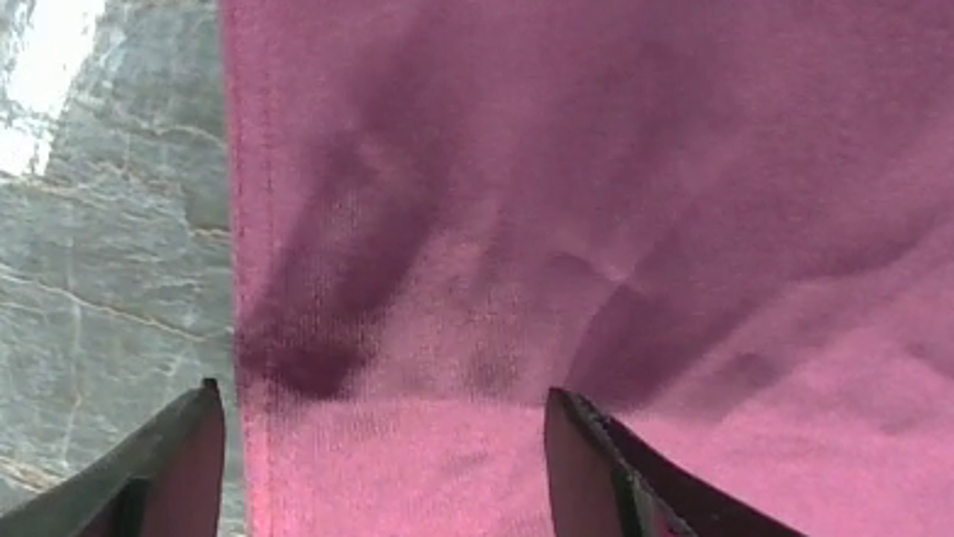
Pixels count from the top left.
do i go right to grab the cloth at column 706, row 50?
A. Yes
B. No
A. Yes
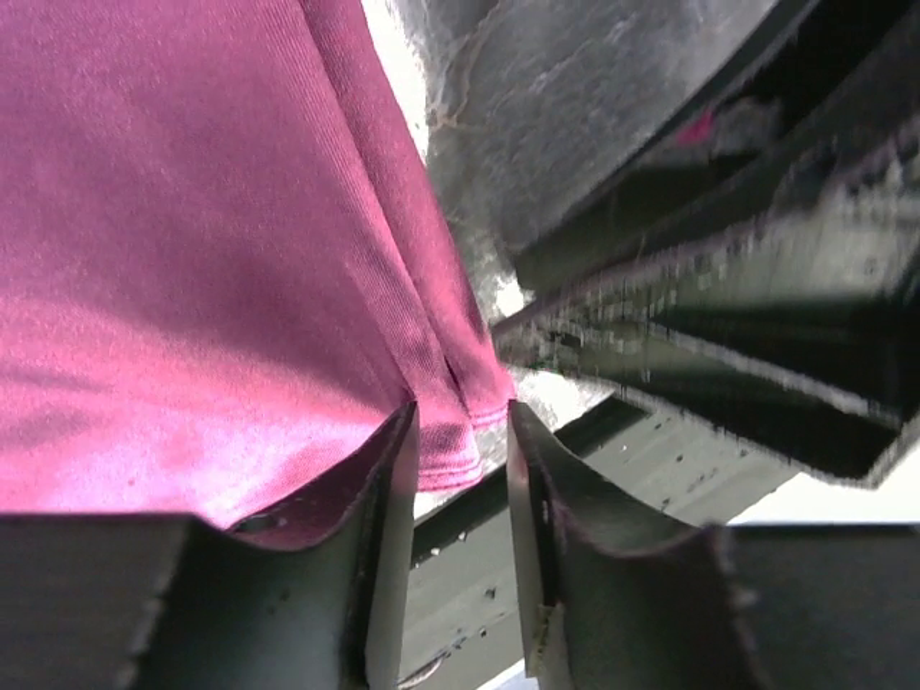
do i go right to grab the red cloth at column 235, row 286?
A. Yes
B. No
B. No
